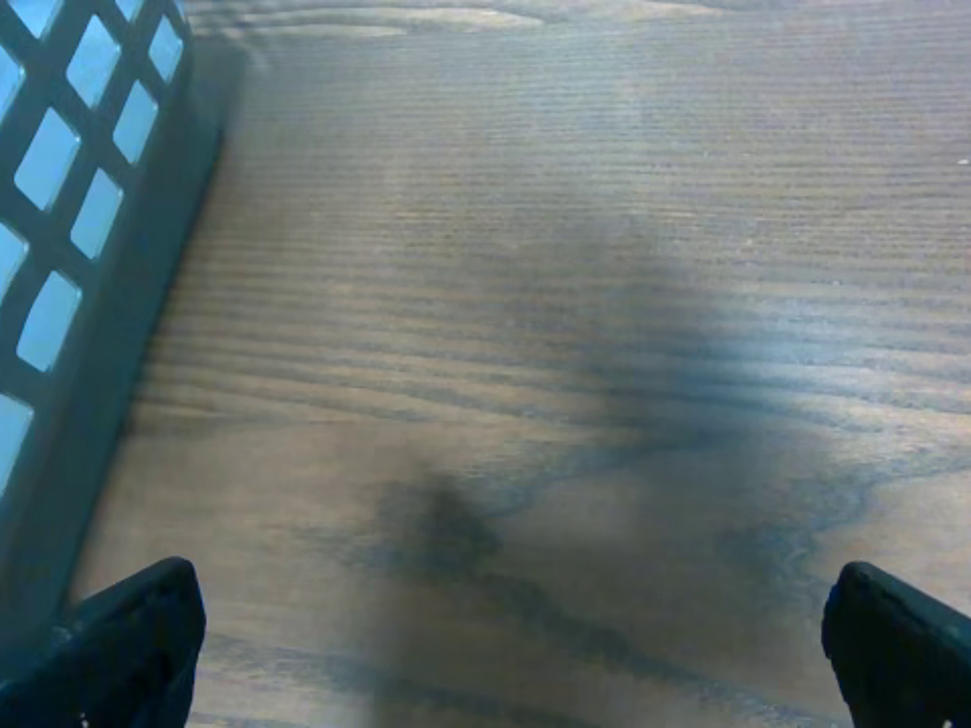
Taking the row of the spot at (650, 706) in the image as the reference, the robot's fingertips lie above it.
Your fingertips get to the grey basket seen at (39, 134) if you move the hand 117 mm to the left, 52 mm up and 101 mm forward.
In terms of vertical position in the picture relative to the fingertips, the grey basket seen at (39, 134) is further up.
